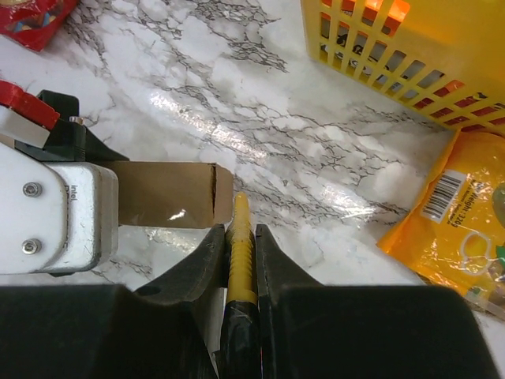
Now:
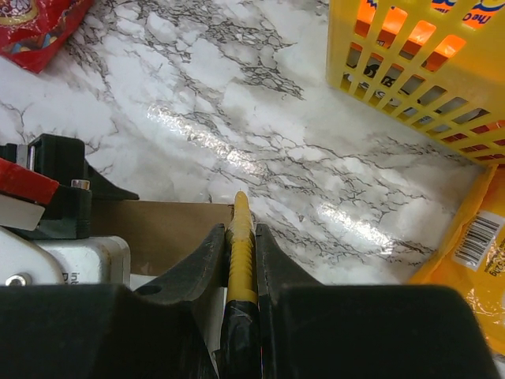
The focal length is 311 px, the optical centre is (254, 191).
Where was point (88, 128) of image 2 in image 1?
[88, 103]
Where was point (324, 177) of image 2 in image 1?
[306, 144]
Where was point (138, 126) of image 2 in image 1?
[134, 100]
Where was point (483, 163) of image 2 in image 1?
[452, 128]
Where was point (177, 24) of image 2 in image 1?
[168, 3]
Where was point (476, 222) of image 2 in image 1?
[441, 180]
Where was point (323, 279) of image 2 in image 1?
[305, 239]
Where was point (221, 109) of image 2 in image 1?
[210, 82]
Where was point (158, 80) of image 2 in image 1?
[151, 57]
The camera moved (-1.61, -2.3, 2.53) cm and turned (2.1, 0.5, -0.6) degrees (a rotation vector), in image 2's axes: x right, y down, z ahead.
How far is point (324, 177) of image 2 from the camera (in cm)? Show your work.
Match in image 1: (306, 144)
Lens distortion: small
With the camera's turn undone = (306, 144) rotated by (-2.1, -0.5, 0.6) degrees = (303, 156)
Disparity in x = 303 - 324 = -21 px
Pixels from centre = 303 - 254 = 49 px
Depth = (focal length × move right - pixels from centre × move ahead) / disparity = (311 × (-1.61) - 49 × 2.53) / (-21) = (-500.71 - 123.97) / (-21) = -624.68 / (-21) = 29.7 cm
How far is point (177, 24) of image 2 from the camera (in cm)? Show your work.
Match in image 1: (168, 3)
Lens distortion: small
With the camera's turn undone = (168, 3) rotated by (-2.1, -0.5, 0.6) degrees = (169, 17)
Disparity in x = 169 - 177 = -8 px, too small to triangulate
Estimated depth ≈ 32.2 cm
